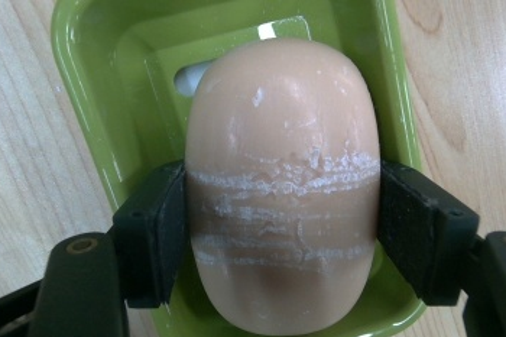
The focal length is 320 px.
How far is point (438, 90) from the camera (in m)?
0.130
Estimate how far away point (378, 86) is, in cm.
10.0
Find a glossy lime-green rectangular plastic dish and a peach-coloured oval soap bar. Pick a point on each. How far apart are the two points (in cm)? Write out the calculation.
Glossy lime-green rectangular plastic dish: pixel (125, 42), depth ≈ 10.0 cm
Peach-coloured oval soap bar: pixel (282, 146), depth ≈ 7.0 cm
Offset across the image ≈ 6.0 cm
Depth offset = 10.0 − 7.0 = 3.0 cm
Straight-line distance = √(offset across the image² + depth offset²) = √(6.0² + 3.0²) = 6.7 cm
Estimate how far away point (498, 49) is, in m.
0.131
